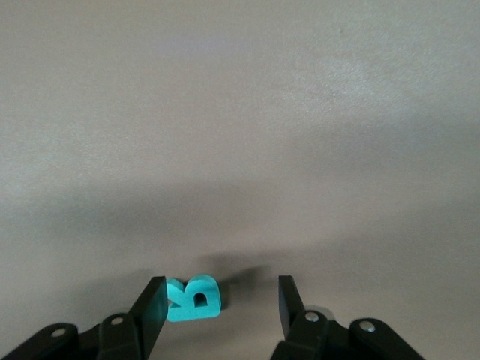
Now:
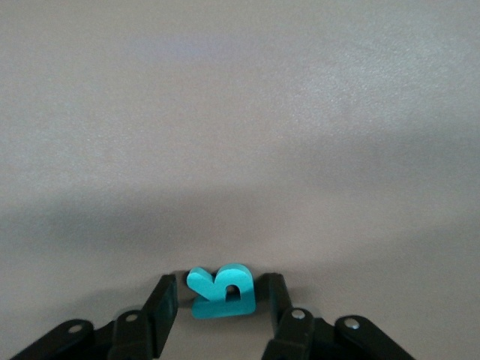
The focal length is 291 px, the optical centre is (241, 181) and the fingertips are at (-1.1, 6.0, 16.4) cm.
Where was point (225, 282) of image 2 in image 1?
[193, 291]
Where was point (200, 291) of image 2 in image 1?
[173, 298]
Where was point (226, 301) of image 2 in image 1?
[195, 307]
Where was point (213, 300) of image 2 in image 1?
[184, 306]
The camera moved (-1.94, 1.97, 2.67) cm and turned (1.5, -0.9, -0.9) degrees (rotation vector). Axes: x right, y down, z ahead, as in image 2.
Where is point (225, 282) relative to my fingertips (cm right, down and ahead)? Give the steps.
Same point in image 1: (193, 291)
Lens distortion: small
Corrected for the turn = (193, 291) rotated by (-1.5, 0.9, 0.9) degrees = (195, 299)
Disparity in x = 195 - 225 = -30 px
Pixels from centre = 195 - 241 = -46 px
Depth = (focal length * move right - pixels from centre * move ahead) / disparity = (291 * (-1.94) - (-46) * 2.67) / (-30) = (-564.54 - (-122.82)) / (-30) = -441.72 / (-30) = 14.7 cm
Right of the camera = (x - centre x) * depth / focal length = (225 - 241) * 14.7 / 291 = -0.8 cm
Down from the camera = (y - centre y) * depth / focal length = (282 - 181) * 14.7 / 291 = 5.1 cm
From the fingertips = (right, down, depth) - fingertips = (-0.8, 5.1, 14.7) - (-1.1, 6.0, 16.4) = (0.3, -0.9, -1.7) cm
Would the fingertips close on that exact spot? maybe
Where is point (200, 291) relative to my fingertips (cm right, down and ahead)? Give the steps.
Same point in image 1: (173, 298)
Lens distortion: small
Corrected for the turn = (173, 298) rotated by (-1.5, 0.9, 0.9) degrees = (175, 305)
Disparity in x = 175 - 200 = -25 px
Pixels from centre = 175 - 241 = -66 px
Depth = (focal length * move right - pixels from centre * move ahead) / disparity = (291 * (-1.94) - (-66) * 2.67) / (-25) = (-564.54 - (-176.22)) / (-25) = -388.32 / (-25) = 15.5 cm
Right of the camera = (x - centre x) * depth / focal length = (200 - 241) * 15.5 / 291 = -2.2 cm
Down from the camera = (y - centre y) * depth / focal length = (291 - 181) * 15.5 / 291 = 5.9 cm
From the fingertips = (right, down, depth) - fingertips = (-2.2, 5.9, 15.5) - (-1.1, 6.0, 16.4) = (-1.1, -0.1, -0.9) cm
Would the fingertips close on that exact spot? yes
